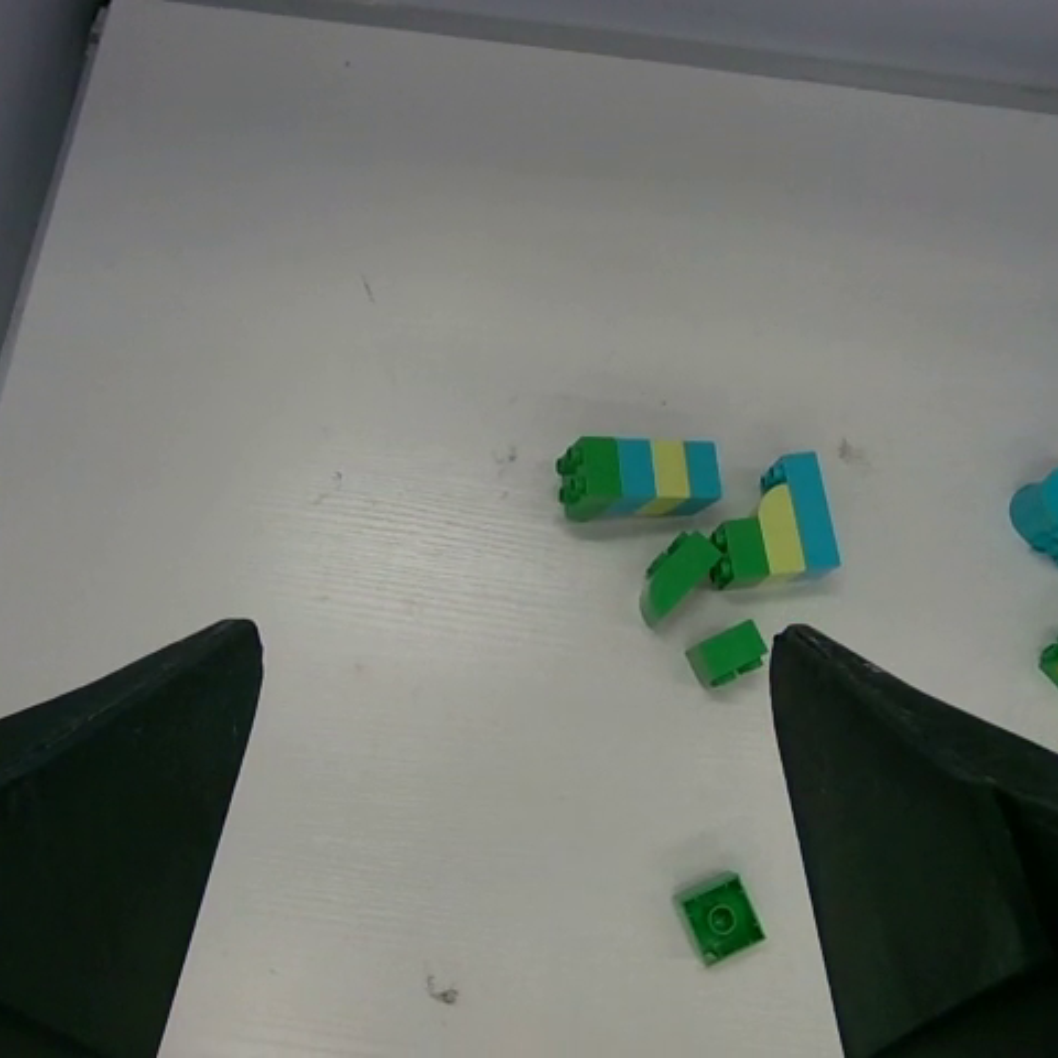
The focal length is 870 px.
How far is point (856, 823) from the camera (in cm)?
10.8
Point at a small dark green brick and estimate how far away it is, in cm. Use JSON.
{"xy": [721, 924], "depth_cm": 40.9}
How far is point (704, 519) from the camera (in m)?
0.476
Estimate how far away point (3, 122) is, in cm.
52.7
